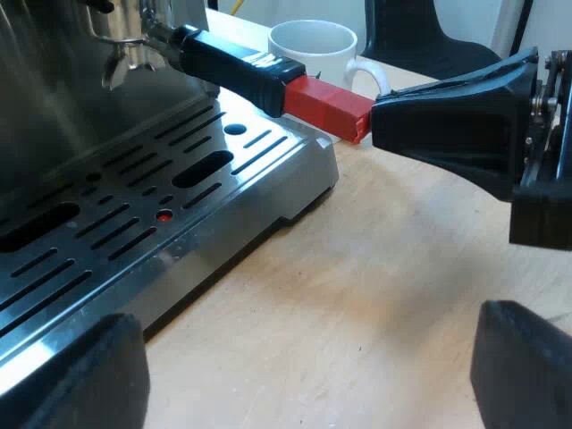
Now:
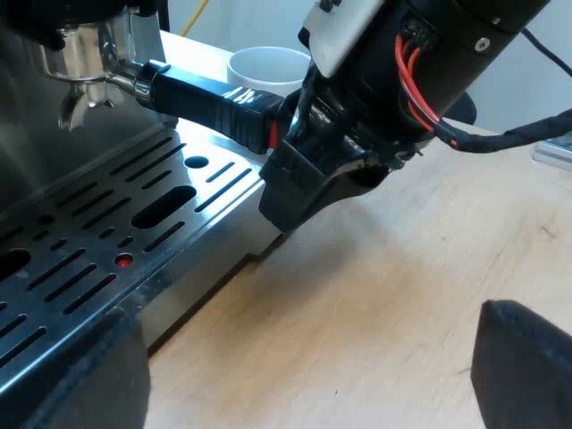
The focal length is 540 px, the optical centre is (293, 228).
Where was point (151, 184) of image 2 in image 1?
[192, 148]
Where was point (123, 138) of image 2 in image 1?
[167, 106]
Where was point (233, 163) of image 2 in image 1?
[270, 130]
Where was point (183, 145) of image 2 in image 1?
[223, 113]
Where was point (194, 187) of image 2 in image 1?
[232, 152]
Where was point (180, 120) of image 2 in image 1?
[221, 89]
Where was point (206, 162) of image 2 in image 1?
[244, 129]
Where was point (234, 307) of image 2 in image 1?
[266, 267]
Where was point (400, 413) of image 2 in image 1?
[422, 371]
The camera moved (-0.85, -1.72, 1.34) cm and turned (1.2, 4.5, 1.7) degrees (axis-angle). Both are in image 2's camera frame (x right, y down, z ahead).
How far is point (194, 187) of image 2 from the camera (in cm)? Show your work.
Match in image 1: (232, 152)
Lens distortion: small
Corrected for the turn = (232, 152) rotated by (-1.2, -4.5, -1.7) degrees = (187, 165)
Shift in y = 165 − 187 = -22 px
Pixels from centre = 165 − 228 = -63 px
Depth = (focal length × move down − pixels from centre × move ahead) ÷ shift = (540 × (-1.72) − (-63) × 1.34) ÷ (-22) = (-928.8 − (-84.42)) ÷ (-22) = -844.38 ÷ (-22) = 38.4 cm
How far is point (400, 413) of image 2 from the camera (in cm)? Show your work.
Match in image 1: (422, 371)
Lens distortion: small
Corrected for the turn = (422, 371) rotated by (-1.2, -4.5, -1.7) degrees = (383, 378)
Shift in y = 378 − 413 = -35 px
Pixels from centre = 378 − 228 = 150 px
Depth = (focal length × move down − pixels from centre × move ahead) ÷ shift = (540 × (-1.72) − 150 × 1.34) ÷ (-35) = (-928.8 − 201) ÷ (-35) = -1129.8 ÷ (-35) = 32.3 cm
